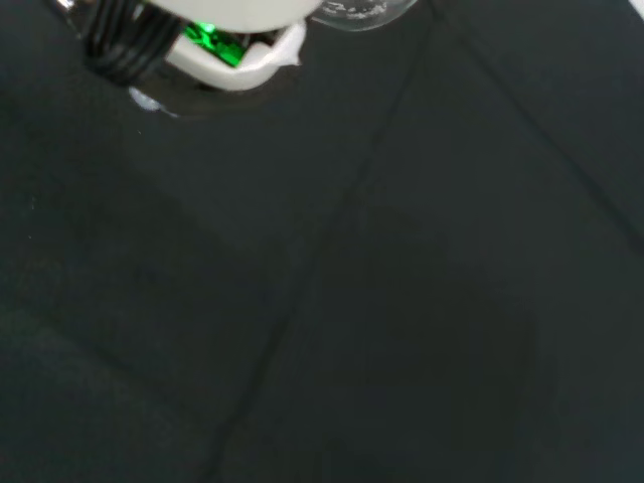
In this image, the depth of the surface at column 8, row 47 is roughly 32.7 cm.
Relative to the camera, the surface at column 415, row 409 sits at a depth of 43.8 cm.
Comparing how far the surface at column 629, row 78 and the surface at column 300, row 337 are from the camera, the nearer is the surface at column 300, row 337.
